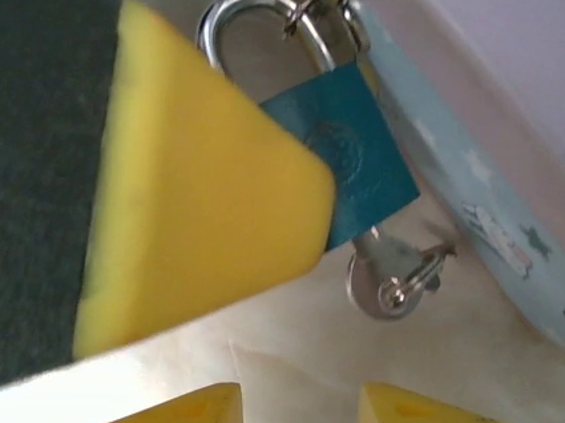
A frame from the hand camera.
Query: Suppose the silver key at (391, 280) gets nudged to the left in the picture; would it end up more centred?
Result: Yes
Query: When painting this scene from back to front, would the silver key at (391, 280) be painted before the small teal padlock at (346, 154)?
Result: Yes
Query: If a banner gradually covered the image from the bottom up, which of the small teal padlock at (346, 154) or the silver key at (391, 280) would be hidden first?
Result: The silver key
